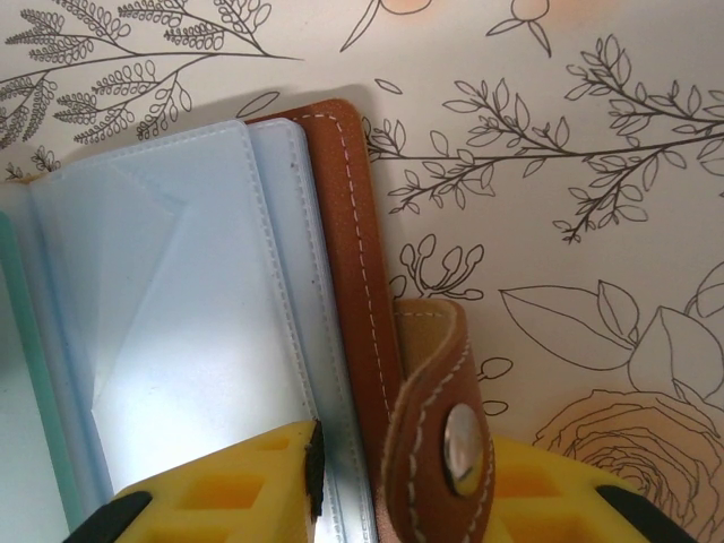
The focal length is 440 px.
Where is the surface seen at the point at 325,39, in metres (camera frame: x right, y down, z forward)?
(-0.008, -0.046, 0.087)

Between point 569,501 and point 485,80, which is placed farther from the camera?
point 485,80

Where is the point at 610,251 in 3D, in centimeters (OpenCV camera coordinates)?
(4.4, -0.4, 7.9)

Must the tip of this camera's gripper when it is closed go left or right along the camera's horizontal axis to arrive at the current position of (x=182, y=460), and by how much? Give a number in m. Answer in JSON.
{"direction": "left", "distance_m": 0.045}

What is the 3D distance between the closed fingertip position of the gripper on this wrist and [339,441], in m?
0.007

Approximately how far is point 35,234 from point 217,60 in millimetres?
61

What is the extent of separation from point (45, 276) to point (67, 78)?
0.157ft

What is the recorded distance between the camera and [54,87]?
0.346ft

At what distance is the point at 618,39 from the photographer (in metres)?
0.075

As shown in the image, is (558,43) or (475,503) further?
(558,43)

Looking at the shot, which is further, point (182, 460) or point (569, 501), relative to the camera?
point (182, 460)

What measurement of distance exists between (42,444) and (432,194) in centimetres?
11.4

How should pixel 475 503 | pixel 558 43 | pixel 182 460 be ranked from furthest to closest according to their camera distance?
pixel 182 460 > pixel 558 43 > pixel 475 503

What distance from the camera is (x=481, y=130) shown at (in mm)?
82

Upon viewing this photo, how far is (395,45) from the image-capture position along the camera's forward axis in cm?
8.4

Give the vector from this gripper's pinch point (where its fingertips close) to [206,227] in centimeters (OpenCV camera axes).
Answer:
(-3.5, -4.5, 0.0)

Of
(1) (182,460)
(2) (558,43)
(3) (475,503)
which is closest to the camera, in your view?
(3) (475,503)

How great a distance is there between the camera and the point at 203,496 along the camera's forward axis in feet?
0.215

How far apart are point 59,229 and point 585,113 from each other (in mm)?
116

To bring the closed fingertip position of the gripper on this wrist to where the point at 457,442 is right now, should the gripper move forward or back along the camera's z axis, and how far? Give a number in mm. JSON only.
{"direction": "back", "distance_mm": 37}

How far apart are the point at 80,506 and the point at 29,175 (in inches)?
3.40

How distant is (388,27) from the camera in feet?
0.276

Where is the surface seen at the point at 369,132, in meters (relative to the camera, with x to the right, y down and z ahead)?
(0.001, -0.027, 0.088)

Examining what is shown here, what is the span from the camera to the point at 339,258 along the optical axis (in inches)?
3.47

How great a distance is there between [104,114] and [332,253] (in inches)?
2.58

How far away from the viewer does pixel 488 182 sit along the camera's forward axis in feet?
0.273

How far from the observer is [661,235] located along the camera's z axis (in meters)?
0.077
